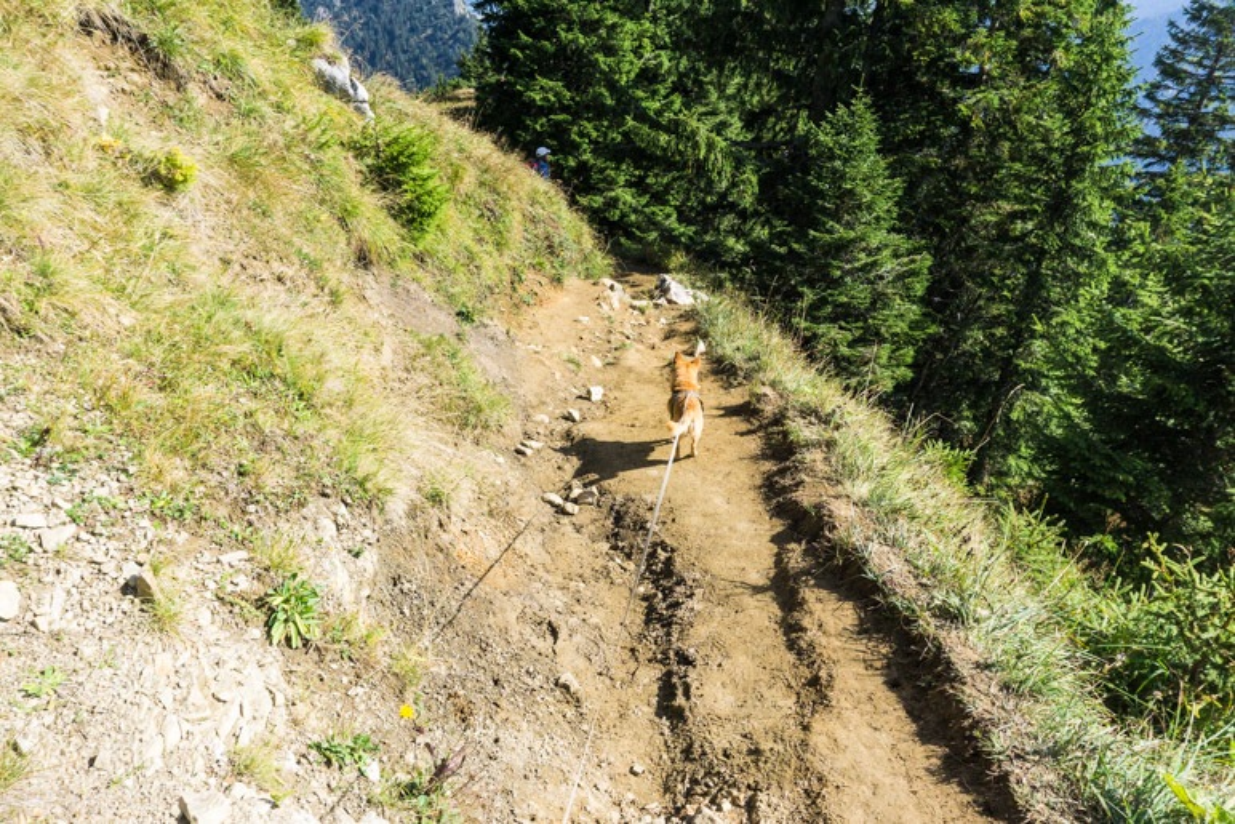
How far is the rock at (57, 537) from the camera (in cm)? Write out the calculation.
Edges: (39, 539), (76, 531)
True size ≈ 19.9 cm
Size in pixels = √((76 - 39)² + (539 - 531)²) = 38 px
Focal length ≈ 610 px
Depth = focal length × true size / size in pixels = 610 × 19.9 / 38 = 319.4 cm
